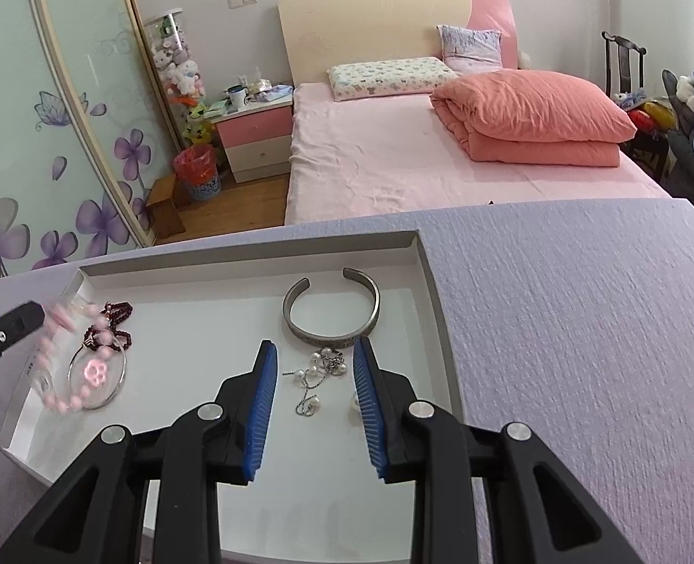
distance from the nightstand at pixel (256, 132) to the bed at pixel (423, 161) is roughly 111cm
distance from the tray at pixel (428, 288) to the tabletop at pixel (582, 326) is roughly 13cm
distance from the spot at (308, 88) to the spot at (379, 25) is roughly 60cm
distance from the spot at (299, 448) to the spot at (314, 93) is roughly 178cm
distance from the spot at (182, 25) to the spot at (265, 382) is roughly 217cm
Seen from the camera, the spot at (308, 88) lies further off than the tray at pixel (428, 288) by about 139cm.
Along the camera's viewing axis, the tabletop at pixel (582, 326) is 20cm out.
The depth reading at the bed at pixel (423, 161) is 97cm.
